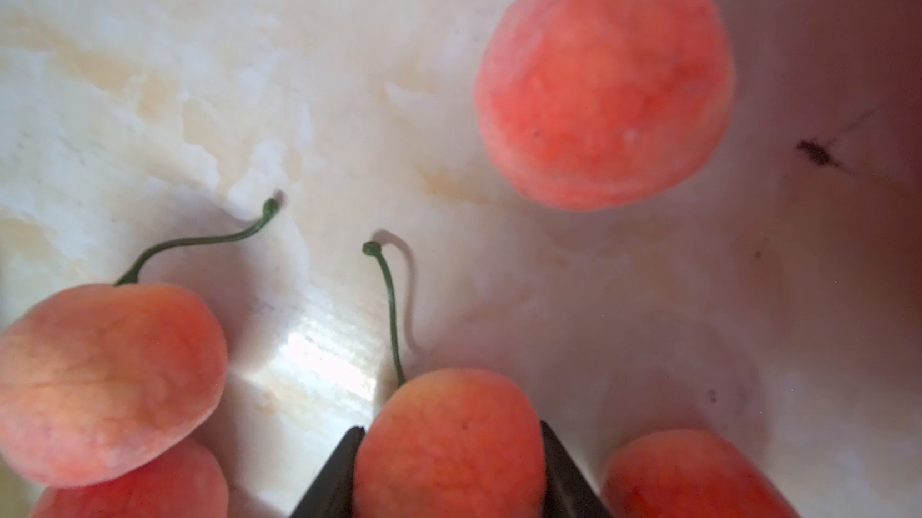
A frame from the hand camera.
Measuring the gap starting at the stray stem at pixel <271, 206> and ending at the gripper, which direction would the ruler point, from the camera's view, right or left? right
If you faced the camera, which of your ears, left or right, would be farther from the stray stem at pixel <271, 206>? left
Suppose the wrist-camera picture is spun 180 degrees. Of the stray stem at pixel <271, 206> or the peach at pixel <604, 92>, which ends up closer to the image's bottom? the peach
Printing this photo line by line beginning at the top, would the stray stem at pixel <271, 206> start printing earlier than the peach at pixel <604, 92>? no
